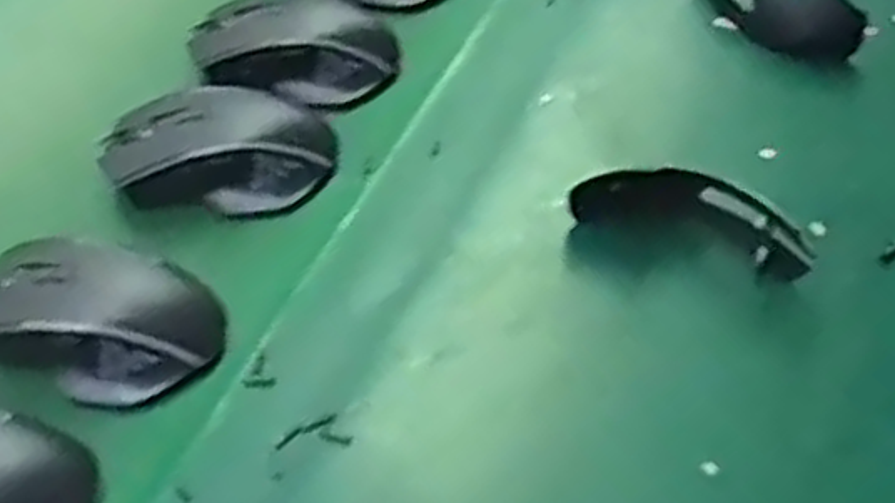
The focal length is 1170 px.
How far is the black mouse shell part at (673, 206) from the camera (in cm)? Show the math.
Opposite edges: (569, 190), (813, 259)
Actual size ≈ 12.8 cm
Apparent size = √((813 - 569)² + (259 - 190)²) = 254 px
Depth = focal length · actual size / apparent size = 1170 · 12.8 / 254 = 59.0 cm
